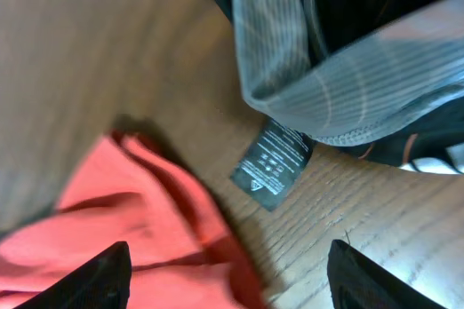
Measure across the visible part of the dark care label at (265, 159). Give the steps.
Real size ≈ 2.9 cm
Opposite edges: (248, 148), (296, 179)
Apparent size = √((296 - 248)² + (179 - 148)²) = 57 px
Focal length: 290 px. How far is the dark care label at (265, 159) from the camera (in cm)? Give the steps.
Depth = focal length · real size / apparent size = 290 · 2.9 / 57 = 14.8 cm
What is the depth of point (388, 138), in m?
0.111
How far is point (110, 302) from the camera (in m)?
0.082
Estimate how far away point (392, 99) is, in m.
0.089
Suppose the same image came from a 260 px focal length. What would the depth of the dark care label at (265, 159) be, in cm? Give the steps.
Depth = focal length · real size / apparent size = 260 · 2.9 / 57 = 13.2 cm
